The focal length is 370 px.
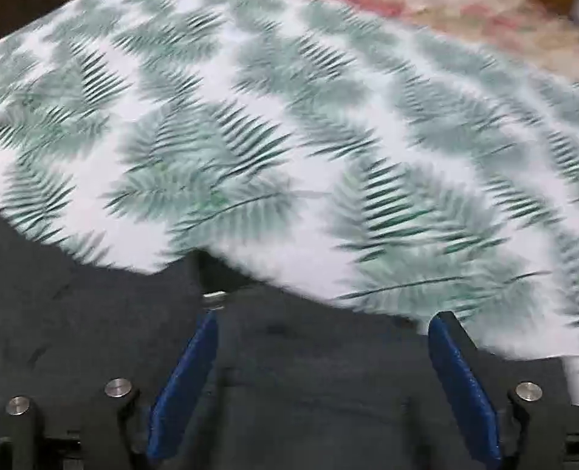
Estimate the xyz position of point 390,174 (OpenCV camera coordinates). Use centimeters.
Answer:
(8.9, -5.3, 32.0)

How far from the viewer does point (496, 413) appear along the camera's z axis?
0.209ft

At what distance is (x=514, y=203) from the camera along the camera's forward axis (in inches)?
12.15

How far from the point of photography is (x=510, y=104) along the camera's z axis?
0.428 meters

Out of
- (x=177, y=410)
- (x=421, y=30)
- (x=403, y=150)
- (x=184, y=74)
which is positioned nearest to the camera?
(x=177, y=410)

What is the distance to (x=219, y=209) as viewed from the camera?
11.09 inches

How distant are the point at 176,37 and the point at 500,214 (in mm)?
462

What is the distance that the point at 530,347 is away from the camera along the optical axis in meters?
0.220

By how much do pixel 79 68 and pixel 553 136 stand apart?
62.1cm

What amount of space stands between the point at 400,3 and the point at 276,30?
42.2cm

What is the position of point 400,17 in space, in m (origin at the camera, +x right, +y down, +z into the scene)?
(0.215, -0.435, 0.632)

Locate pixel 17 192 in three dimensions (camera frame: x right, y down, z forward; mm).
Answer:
(-245, -34, 267)

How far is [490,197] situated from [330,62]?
0.269 meters

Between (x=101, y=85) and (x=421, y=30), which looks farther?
(x=421, y=30)

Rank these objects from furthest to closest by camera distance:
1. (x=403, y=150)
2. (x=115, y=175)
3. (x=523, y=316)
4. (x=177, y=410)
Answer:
1. (x=403, y=150)
2. (x=115, y=175)
3. (x=523, y=316)
4. (x=177, y=410)

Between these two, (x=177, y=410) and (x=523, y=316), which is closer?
(x=177, y=410)

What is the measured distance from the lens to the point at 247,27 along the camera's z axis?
0.491 meters

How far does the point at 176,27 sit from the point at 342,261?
43.8cm

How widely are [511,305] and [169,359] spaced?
0.817ft

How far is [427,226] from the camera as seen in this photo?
0.286 meters

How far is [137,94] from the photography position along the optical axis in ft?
1.205

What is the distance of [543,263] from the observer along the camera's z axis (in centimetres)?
26.6

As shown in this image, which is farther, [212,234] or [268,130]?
[268,130]
